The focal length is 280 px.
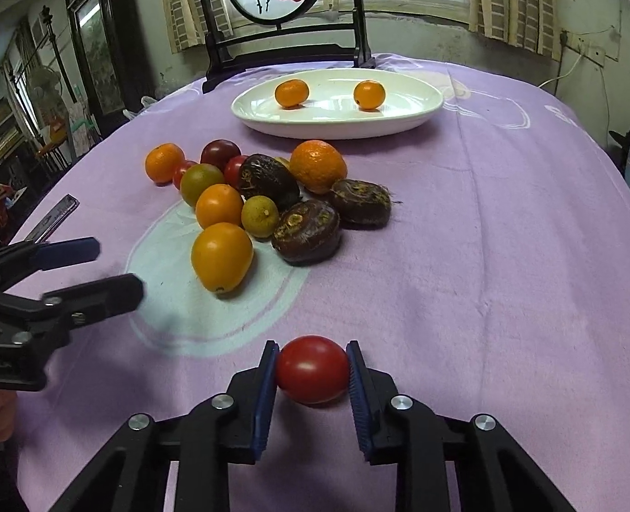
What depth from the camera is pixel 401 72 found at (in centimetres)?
42.0

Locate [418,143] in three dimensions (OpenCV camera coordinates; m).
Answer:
(0.103, -0.115, 0.256)

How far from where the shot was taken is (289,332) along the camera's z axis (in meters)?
0.142

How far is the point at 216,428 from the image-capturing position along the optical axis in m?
0.061

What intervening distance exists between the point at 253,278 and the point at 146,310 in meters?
0.078

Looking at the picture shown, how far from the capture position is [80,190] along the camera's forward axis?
323 mm

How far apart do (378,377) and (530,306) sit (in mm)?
113

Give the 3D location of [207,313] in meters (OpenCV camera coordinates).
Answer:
(-0.063, 0.033, 0.154)

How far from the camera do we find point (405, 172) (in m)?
0.224

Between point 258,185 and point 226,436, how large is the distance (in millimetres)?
153

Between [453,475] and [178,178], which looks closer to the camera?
[453,475]

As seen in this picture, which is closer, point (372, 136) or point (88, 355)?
point (88, 355)

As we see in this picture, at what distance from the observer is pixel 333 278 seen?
0.161 metres

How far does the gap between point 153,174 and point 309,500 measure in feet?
0.996

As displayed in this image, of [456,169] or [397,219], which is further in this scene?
[456,169]

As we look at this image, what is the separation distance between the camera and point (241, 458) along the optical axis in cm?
5.7

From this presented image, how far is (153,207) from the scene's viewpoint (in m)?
0.240
